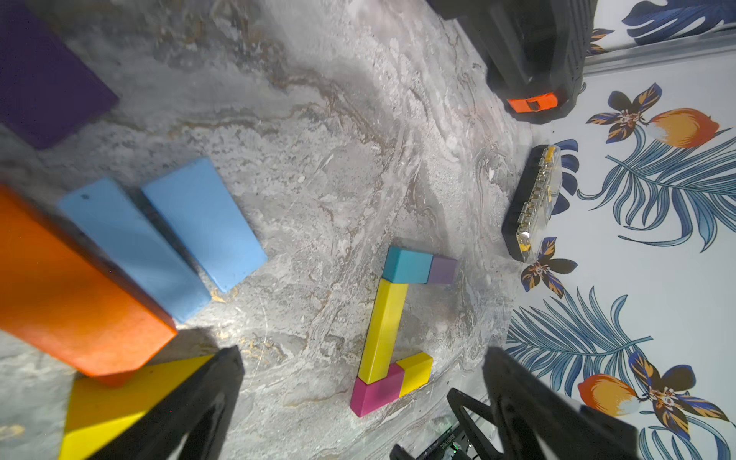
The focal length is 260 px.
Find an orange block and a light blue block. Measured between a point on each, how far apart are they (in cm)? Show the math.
Orange block: pixel (76, 294), depth: about 10.2 cm
Light blue block: pixel (203, 222), depth: about 12.2 cm
Difference across the image: about 4.6 cm
Depth difference = 12.2 - 10.2 = 2.0 cm
Distance = sqrt(difference across the image^2 + depth difference^2) = sqrt(4.6^2 + 2.0^2) = 5.0 cm
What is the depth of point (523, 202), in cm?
44.9
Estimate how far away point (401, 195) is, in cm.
24.3
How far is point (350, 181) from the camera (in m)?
0.198
